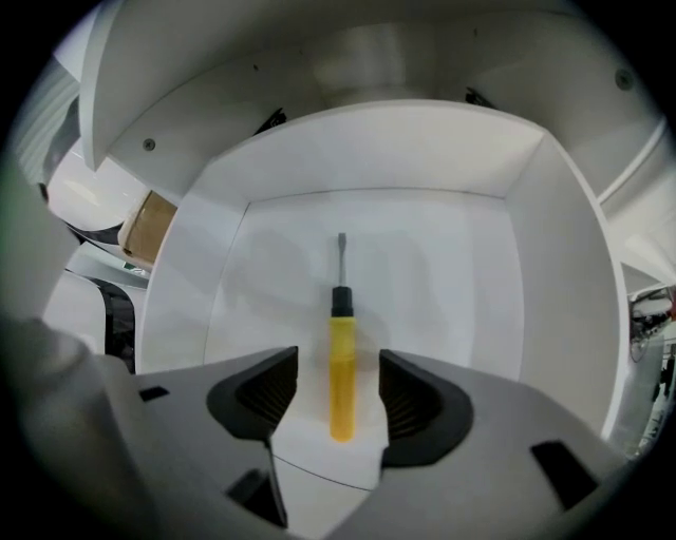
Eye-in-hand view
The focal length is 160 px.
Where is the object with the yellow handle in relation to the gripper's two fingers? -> Between the two fingers
Now determine: the spot at pixel 264,273 or the spot at pixel 315,328, which is farther from the camera? -> The spot at pixel 264,273.
i need the depth for the spot at pixel 233,137 -> Approx. 16.9 cm.
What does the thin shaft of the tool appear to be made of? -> The shaft appears to be made of metal.
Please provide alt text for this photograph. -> A wrist-camera view shows a gripper positioned over a yellow-handled screwdriver in a white, open container.
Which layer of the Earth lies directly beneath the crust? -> The mantle
does the screwdriver @ 340,380 sit further than 20 cm away from the lens -> No.
Checking: how far is the drawer @ 475,274 from my camera right now? -> Approx. 10.1 cm.
